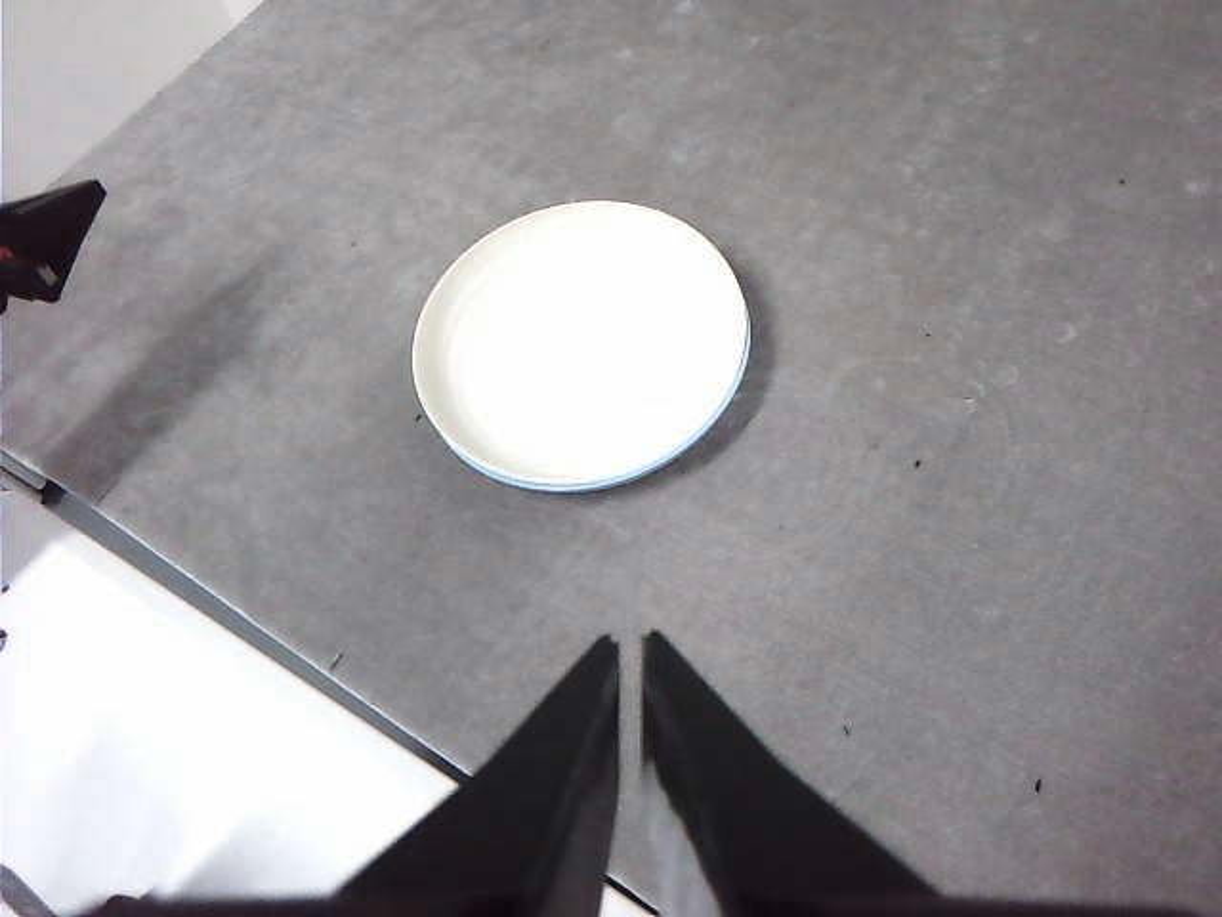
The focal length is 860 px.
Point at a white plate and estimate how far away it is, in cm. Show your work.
Location: (583, 342)
Edge pixels: (432, 420), (729, 272)
Apparent span = sqrt((729 - 432)^2 + (420 - 272)^2) = 332 px
Actual span ≈ 19.8 cm
Distance = focal length * actual span / apparent span = 860 * 19.8 / 332 = 51.3 cm
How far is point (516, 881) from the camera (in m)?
0.07
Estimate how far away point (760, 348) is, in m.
0.52
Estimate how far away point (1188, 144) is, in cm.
53.8
